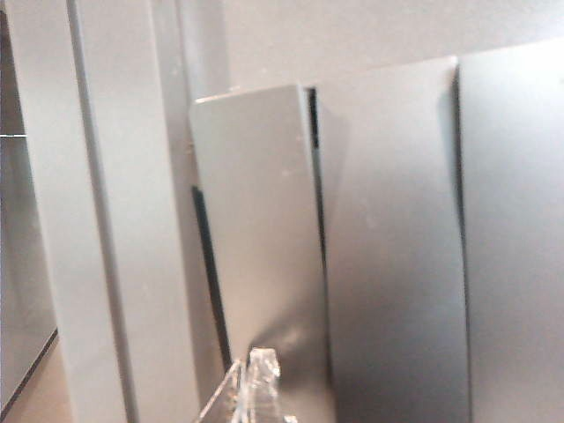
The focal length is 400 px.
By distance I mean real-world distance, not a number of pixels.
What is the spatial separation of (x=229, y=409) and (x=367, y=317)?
0.115 ft

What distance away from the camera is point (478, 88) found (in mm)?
74

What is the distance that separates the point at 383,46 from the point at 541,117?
4.2cm

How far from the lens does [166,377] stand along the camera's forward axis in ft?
0.40

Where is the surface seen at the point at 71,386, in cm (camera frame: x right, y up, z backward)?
(-7.1, -5.8, -13.3)

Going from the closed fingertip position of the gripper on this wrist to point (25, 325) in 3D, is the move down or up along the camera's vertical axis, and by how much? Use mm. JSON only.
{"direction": "down", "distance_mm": 911}

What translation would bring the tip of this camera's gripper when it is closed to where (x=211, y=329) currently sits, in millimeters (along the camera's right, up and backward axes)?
(-14, 1, -27)

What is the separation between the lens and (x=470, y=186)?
7.8 centimetres

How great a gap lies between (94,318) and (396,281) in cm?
9.4

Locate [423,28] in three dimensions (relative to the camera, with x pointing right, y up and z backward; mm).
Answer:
(33, 43, -96)

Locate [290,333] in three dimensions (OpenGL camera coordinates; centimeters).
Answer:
(0.1, -3.0, -9.8)

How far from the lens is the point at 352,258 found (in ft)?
0.29

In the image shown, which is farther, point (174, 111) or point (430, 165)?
point (174, 111)

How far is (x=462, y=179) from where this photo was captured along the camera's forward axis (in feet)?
0.26

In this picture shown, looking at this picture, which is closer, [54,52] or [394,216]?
[394,216]

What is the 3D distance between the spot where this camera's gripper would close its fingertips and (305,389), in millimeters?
16

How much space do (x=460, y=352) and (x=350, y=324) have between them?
0.077 feet

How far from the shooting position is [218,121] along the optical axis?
0.09m

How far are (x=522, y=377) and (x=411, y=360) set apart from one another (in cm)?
2.2

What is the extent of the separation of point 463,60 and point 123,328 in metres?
0.12

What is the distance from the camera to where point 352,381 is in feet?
0.31

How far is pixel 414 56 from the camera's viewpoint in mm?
98

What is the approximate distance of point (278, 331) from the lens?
99 mm

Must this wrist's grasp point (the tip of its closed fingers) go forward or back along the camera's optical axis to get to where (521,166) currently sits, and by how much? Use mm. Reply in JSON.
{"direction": "back", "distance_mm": 21}

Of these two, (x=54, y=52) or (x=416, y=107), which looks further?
(x=54, y=52)
